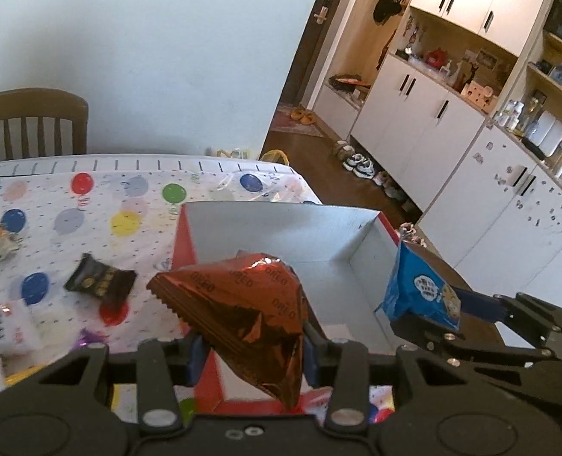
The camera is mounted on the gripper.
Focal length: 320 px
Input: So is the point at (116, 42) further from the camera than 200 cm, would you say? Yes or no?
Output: no
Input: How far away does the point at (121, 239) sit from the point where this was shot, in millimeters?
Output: 389 mm
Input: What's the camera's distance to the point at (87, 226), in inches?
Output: 15.1 in
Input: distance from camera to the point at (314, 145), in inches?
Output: 103.5 in
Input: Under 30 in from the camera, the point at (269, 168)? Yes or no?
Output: yes
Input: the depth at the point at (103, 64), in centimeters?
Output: 86.5 cm
